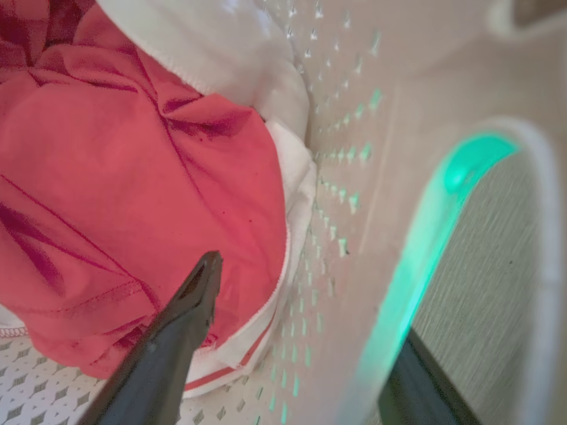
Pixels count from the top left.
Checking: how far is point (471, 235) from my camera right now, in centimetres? Somewhere near 18.3 centimetres.
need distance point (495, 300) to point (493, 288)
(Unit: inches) roughly 0.3 inches
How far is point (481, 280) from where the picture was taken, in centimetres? Maybe 18.7 centimetres.
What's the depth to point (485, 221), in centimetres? Depth: 18.0 centimetres.
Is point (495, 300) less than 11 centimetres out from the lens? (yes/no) no
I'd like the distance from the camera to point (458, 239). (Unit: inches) 7.3 inches or so.
